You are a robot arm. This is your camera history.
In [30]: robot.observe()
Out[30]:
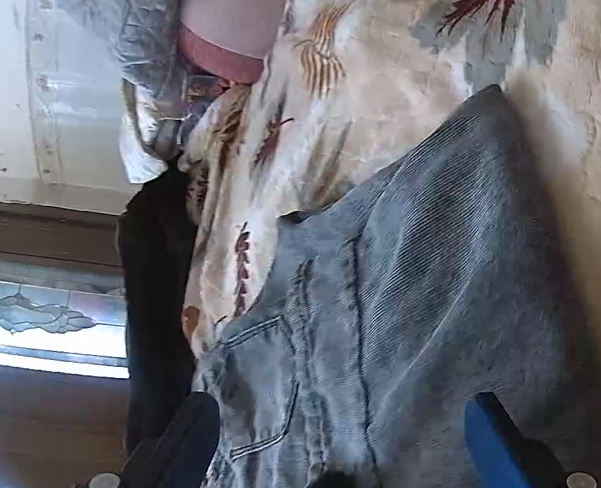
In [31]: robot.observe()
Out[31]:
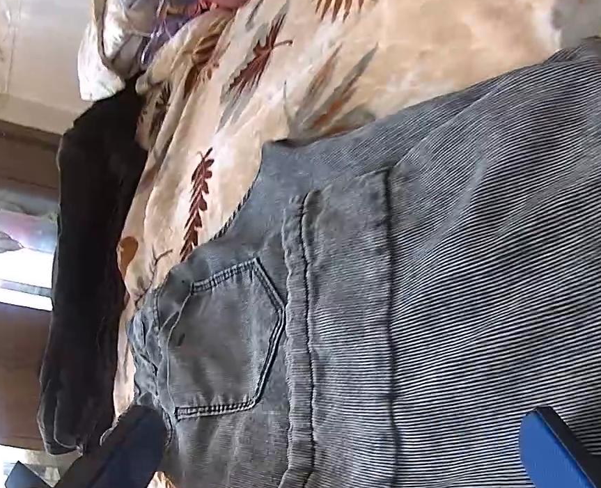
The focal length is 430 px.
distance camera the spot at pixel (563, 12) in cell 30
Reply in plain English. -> That's 13.6cm.
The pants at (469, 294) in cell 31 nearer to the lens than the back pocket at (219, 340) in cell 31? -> yes
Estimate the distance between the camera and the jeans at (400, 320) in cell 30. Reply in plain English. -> Maybe 18.4cm.
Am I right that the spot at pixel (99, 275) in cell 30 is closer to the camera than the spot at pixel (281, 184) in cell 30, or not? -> no
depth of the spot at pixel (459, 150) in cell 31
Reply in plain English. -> 15.8cm.
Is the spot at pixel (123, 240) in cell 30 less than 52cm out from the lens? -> no
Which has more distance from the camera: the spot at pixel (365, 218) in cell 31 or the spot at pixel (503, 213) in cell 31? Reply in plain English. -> My answer is the spot at pixel (365, 218) in cell 31.
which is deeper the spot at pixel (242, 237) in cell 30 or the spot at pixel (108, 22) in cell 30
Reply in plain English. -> the spot at pixel (108, 22) in cell 30
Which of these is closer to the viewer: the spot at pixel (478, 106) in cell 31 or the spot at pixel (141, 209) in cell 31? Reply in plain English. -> The nearer one is the spot at pixel (478, 106) in cell 31.
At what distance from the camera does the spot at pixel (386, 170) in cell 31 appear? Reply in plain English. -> Its depth is about 19.5cm.
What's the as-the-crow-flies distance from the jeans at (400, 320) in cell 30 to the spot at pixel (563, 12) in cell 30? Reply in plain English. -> roughly 15.7cm
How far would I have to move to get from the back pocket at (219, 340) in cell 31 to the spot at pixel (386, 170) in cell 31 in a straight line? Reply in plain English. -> Approximately 16.9cm.
